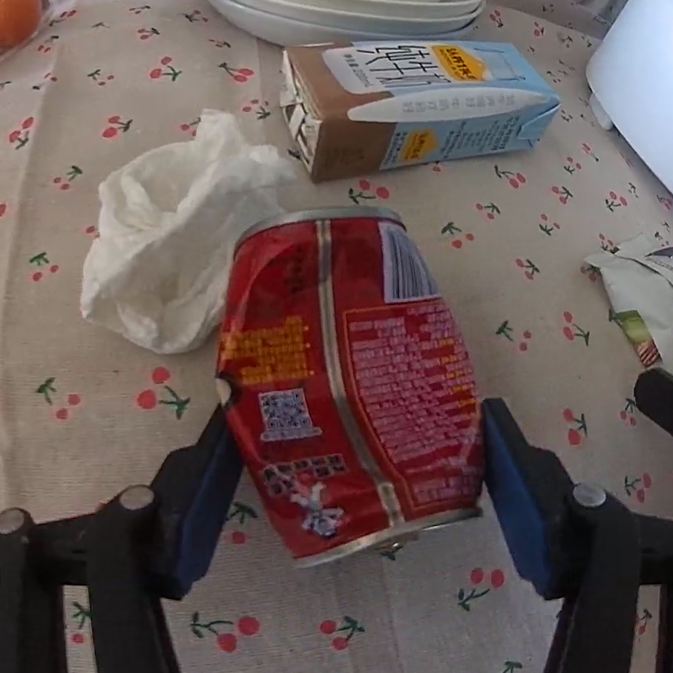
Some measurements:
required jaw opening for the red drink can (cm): 5.8
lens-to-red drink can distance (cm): 9.8
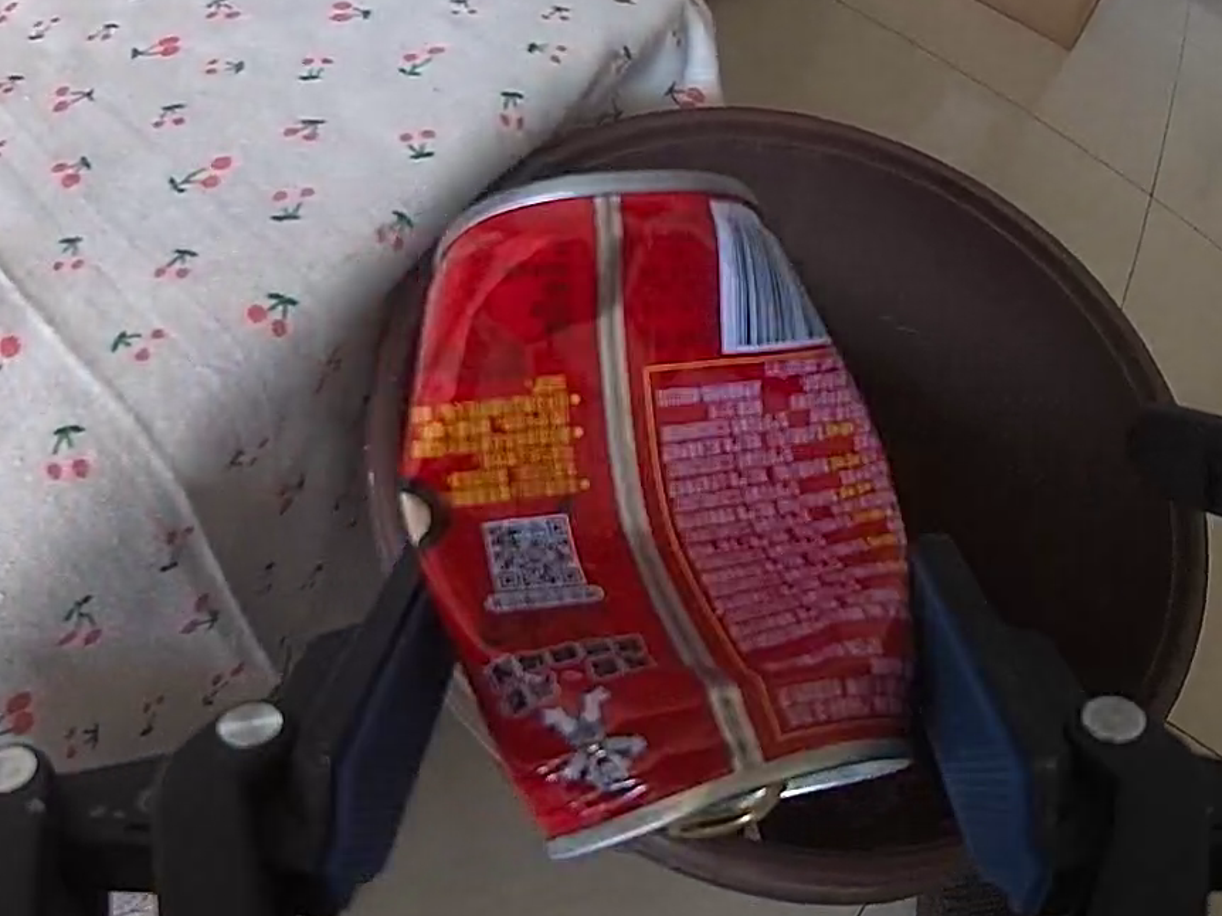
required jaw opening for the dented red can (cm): 5.9
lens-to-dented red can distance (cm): 10.2
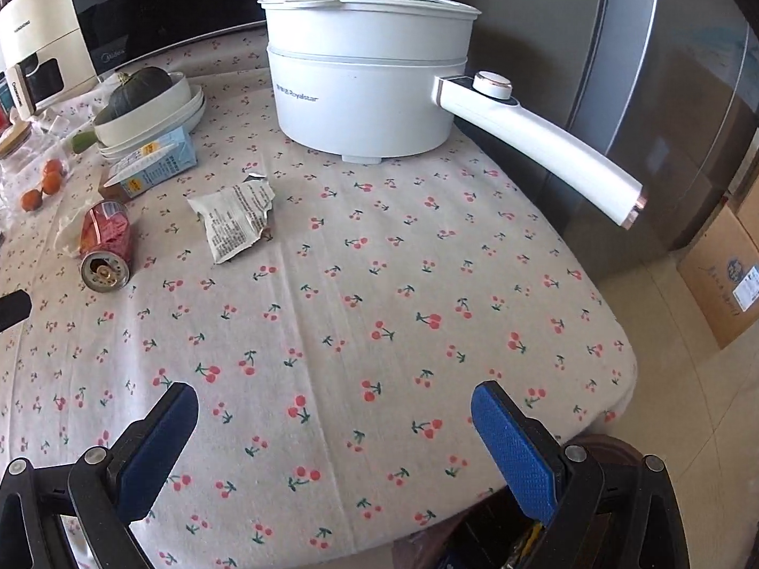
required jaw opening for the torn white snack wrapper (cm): 6.3
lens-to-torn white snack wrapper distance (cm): 25.9
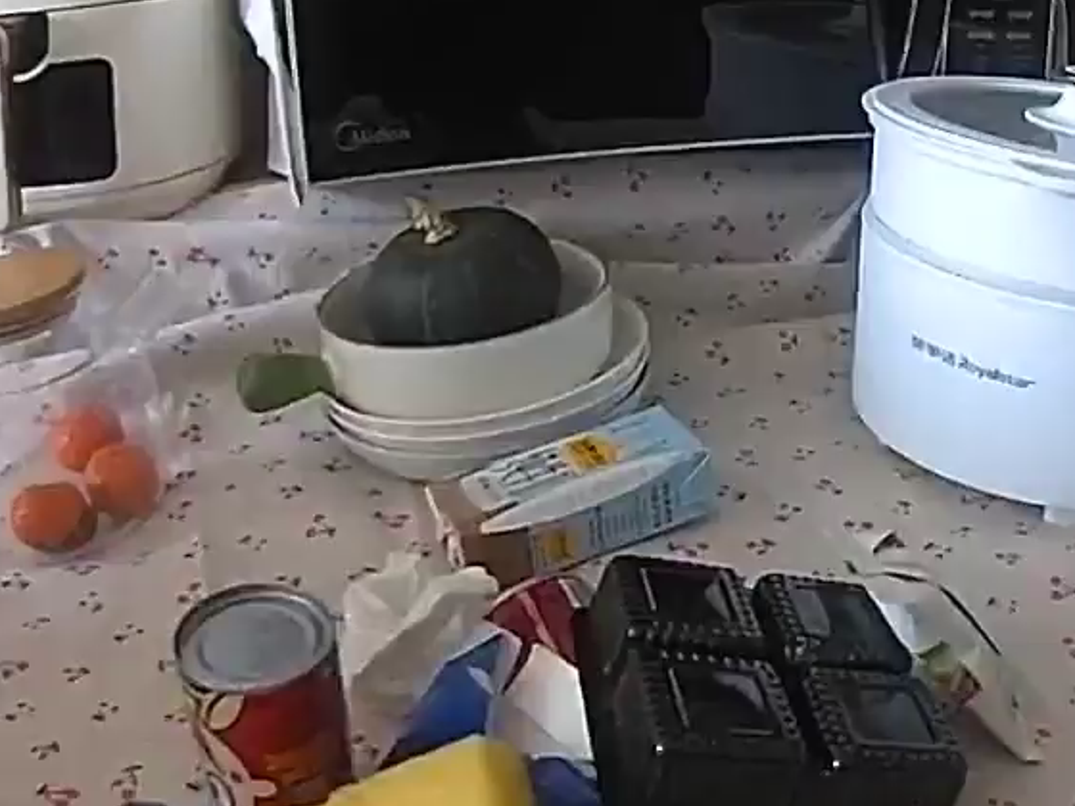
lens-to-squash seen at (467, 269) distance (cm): 55.2
